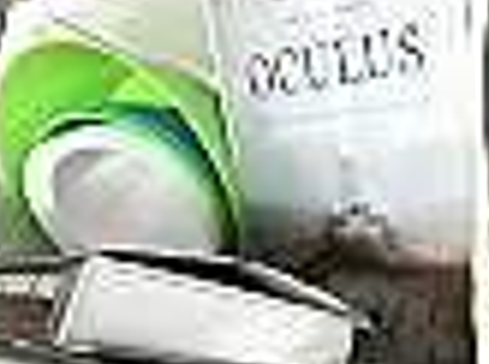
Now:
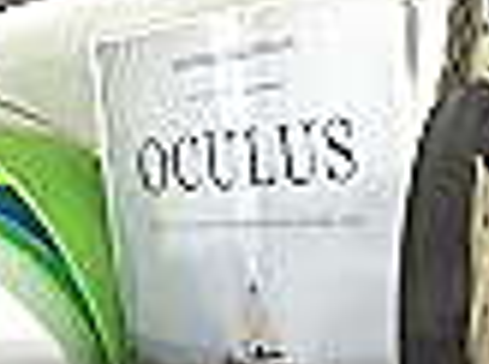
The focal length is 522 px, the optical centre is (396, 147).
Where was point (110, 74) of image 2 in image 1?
[219, 7]
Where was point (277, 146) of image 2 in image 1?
[361, 51]
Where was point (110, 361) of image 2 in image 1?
[235, 225]
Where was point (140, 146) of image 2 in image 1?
[247, 61]
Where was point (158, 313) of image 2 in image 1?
[271, 189]
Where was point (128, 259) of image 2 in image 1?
[243, 151]
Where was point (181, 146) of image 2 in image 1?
[282, 58]
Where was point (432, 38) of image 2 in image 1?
out of view
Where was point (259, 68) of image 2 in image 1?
out of view
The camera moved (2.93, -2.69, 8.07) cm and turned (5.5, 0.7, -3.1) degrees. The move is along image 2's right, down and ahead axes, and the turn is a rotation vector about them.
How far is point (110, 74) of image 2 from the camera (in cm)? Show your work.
In image 1: (219, 7)
Lens distortion: small
Without the rotation = (219, 7) rotated by (-5.5, -0.7, 3.1) degrees = (222, 50)
Parallax in x = 222 - 110 = 112 px
Pixels from centre = 222 - 396 = -174 px
Depth = (focal length · move right - pixels from centre · move ahead) / parallax = (522 · 2.93 - (-174) · 8.07) / 112 = (1529.46 - (-1404.18)) / 112 = 2933.64 / 112 = 26.2 cm
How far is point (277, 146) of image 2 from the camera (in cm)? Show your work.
In image 1: (361, 51)
Lens distortion: small
Without the rotation = (361, 51) rotated by (-5.5, -0.7, 3.1) degrees = (359, 100)
Parallax in x = 359 - 277 = 82 px
Pixels from centre = 359 - 396 = -37 px
Depth = (focal length · move right - pixels from centre · move ahead) / parallax = (522 · 2.93 - (-37) · 8.07) / 82 = (1529.46 - (-298.59)) / 82 = 1828.05 / 82 = 22.3 cm
